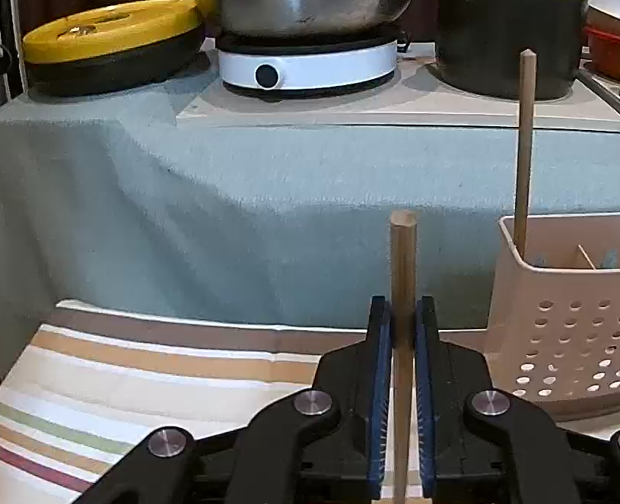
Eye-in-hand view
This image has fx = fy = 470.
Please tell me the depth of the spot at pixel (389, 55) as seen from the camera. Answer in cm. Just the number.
56.7
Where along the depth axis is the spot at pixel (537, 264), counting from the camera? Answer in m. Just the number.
0.292
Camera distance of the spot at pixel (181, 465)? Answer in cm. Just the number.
6.8
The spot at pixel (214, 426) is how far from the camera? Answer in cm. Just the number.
34.1
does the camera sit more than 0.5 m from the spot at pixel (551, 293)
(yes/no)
No.
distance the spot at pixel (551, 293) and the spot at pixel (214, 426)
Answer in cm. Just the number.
25.9
